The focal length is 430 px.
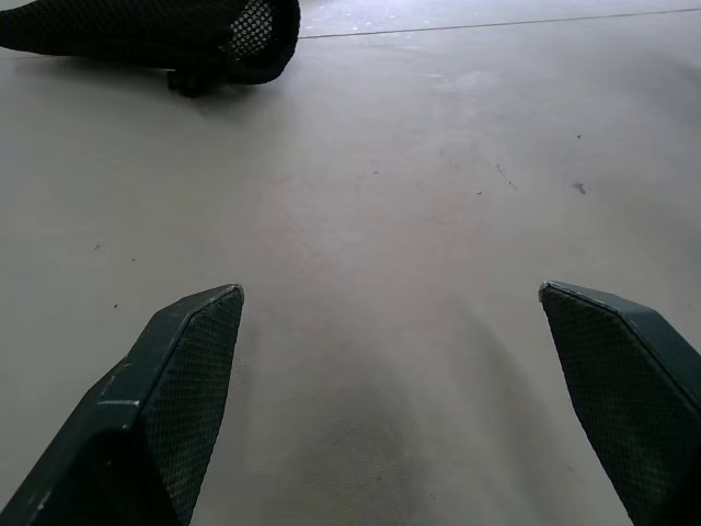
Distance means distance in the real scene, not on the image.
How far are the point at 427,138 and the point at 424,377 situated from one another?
4.59 inches

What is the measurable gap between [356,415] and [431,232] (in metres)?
0.072

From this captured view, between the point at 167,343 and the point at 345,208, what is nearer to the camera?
the point at 167,343

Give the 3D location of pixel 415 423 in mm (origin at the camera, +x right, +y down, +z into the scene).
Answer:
(16, 39, 109)

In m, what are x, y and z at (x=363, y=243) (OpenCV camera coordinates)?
(0.004, -0.009, 0.146)

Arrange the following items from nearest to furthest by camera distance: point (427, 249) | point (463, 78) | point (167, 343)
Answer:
1. point (167, 343)
2. point (427, 249)
3. point (463, 78)

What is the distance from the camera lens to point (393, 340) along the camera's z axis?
0.404ft

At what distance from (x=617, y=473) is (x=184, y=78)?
0.642 ft

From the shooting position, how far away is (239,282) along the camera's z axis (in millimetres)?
128

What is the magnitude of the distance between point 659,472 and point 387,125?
0.540 feet

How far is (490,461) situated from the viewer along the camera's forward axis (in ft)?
0.341

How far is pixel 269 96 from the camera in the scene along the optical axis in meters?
0.195

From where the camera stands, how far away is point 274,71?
0.196 metres

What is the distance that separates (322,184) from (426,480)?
0.106 m

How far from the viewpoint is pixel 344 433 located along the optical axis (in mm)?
106

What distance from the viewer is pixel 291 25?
19.8 centimetres

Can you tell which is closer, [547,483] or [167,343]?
[167,343]

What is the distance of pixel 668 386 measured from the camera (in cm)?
6.1

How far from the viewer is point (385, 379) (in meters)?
0.116

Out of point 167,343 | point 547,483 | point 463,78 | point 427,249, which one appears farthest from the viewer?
point 463,78

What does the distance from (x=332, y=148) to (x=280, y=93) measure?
0.044 metres

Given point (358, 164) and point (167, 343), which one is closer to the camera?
point (167, 343)

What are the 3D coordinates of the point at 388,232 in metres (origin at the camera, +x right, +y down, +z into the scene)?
(0.013, -0.013, 0.151)
